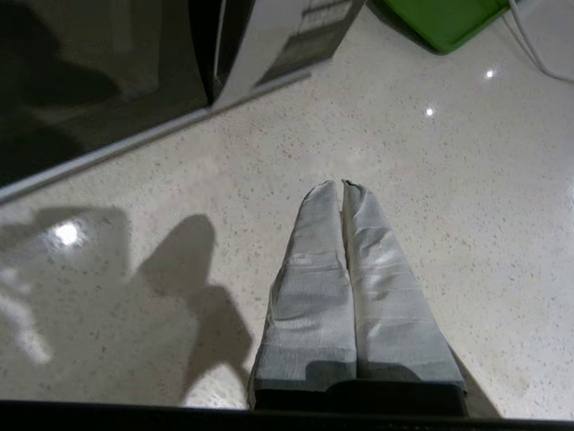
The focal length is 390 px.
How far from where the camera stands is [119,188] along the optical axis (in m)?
0.274

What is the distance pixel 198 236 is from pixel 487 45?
1.494ft

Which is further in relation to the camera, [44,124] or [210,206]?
[210,206]

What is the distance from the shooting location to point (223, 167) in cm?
30.5

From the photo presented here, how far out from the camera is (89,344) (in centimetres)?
23.2

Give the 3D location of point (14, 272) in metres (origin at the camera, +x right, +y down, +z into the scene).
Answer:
(-0.162, 0.034, 0.235)

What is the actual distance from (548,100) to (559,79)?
59 millimetres

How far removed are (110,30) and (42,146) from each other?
2.98 inches

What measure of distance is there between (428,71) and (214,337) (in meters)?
0.368

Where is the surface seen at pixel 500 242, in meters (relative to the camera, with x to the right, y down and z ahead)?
(0.211, 0.026, 0.372)

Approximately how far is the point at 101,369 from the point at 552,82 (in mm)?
607

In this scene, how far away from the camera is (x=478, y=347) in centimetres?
31.9

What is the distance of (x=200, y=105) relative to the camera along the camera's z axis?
0.852ft

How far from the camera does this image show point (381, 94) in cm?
39.5

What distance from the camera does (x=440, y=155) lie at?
15.40 inches

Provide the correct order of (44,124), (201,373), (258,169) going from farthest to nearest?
(258,169), (201,373), (44,124)

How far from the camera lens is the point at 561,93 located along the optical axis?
505 mm

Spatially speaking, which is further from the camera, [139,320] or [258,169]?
[258,169]

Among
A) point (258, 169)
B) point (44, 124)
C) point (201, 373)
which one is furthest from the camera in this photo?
point (258, 169)

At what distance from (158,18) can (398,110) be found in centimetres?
28.0

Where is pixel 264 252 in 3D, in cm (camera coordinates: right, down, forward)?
(-1.7, 2.7, 29.0)

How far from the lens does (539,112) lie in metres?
0.473
